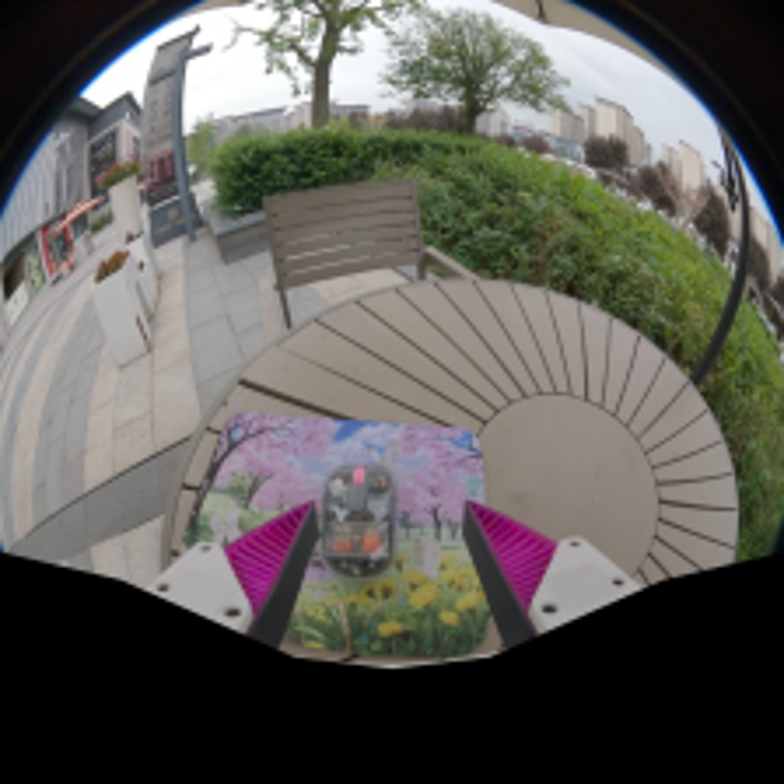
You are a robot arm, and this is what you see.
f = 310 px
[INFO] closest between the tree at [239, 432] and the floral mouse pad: the floral mouse pad
